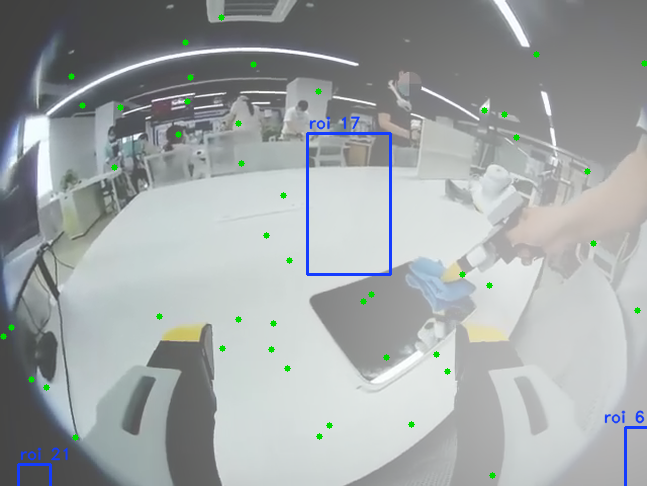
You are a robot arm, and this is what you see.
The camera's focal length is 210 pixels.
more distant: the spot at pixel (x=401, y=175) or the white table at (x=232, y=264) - the spot at pixel (x=401, y=175)
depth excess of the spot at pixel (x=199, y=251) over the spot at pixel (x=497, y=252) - 17 cm
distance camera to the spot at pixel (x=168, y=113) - 171 cm
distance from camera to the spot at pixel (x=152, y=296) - 27 cm
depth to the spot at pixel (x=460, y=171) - 137 cm
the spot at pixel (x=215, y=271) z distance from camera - 35 cm
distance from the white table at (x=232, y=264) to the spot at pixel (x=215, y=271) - 4 cm
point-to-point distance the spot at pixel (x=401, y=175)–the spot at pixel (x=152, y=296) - 134 cm
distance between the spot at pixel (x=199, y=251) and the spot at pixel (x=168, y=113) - 269 cm
